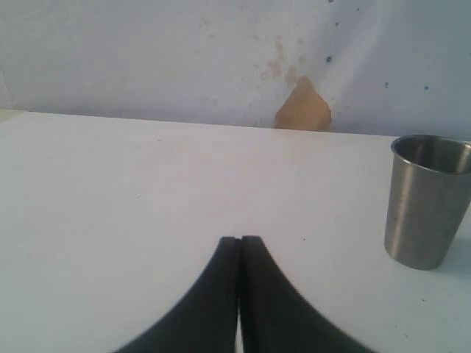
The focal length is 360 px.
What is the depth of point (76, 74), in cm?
72.5
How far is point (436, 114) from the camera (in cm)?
69.1
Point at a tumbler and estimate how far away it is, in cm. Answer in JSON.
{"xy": [427, 201], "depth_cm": 32.6}
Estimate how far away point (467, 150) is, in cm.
35.2
